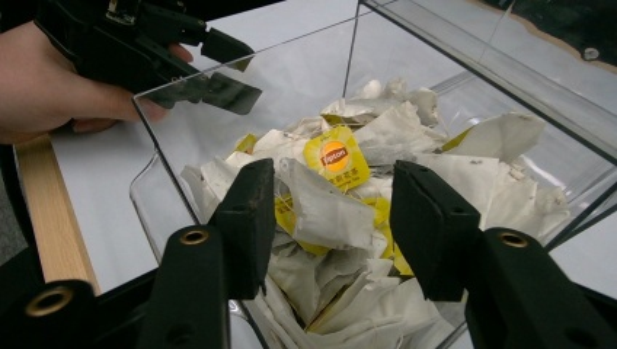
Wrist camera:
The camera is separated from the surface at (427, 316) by 0.12m.
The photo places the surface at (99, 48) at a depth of 0.18m.
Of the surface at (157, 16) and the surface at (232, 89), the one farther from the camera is the surface at (157, 16).
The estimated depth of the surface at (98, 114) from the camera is 0.21m.
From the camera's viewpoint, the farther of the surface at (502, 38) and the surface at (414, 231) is the surface at (502, 38).
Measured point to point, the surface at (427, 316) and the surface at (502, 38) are 0.28m apart.
